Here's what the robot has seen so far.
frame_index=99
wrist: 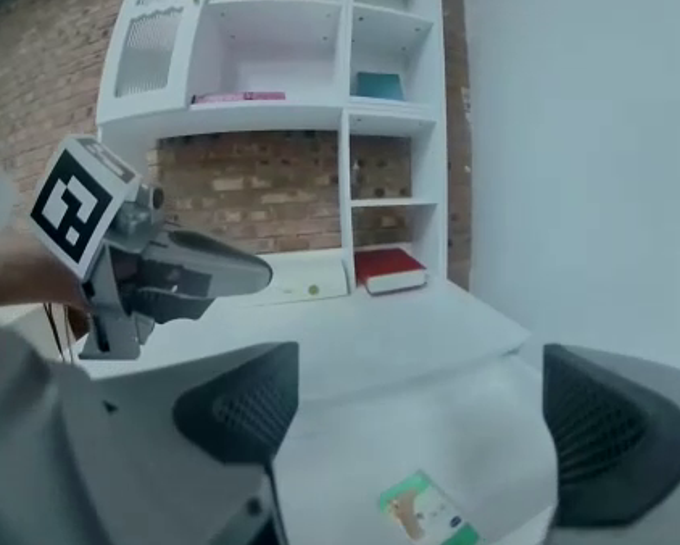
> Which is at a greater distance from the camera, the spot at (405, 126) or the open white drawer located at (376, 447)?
The spot at (405, 126).
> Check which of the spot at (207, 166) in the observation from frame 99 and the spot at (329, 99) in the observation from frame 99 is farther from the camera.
Probably the spot at (207, 166) in the observation from frame 99.
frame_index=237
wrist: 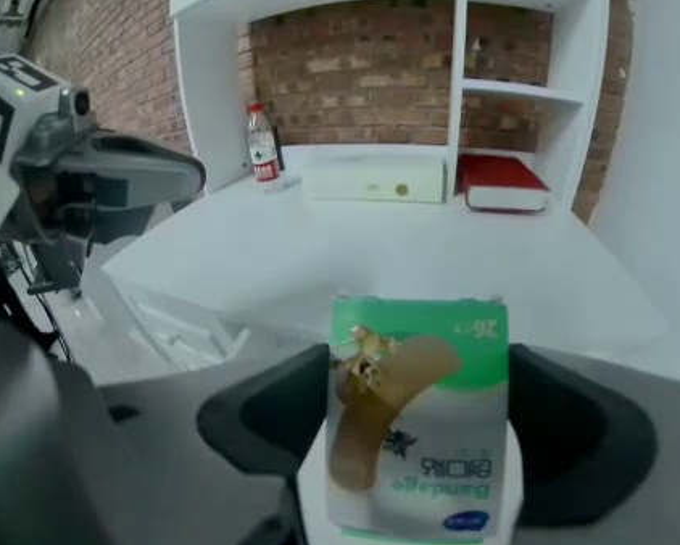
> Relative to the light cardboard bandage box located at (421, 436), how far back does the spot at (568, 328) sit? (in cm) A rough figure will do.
13 centimetres farther.
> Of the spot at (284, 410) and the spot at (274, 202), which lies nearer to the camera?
Should be the spot at (284, 410).
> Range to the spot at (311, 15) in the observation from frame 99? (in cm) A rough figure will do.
Around 50 centimetres.
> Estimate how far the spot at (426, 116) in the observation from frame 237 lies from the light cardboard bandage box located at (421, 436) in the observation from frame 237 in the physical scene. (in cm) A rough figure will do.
They're about 80 centimetres apart.
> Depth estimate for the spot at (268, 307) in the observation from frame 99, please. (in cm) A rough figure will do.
66 centimetres, roughly.
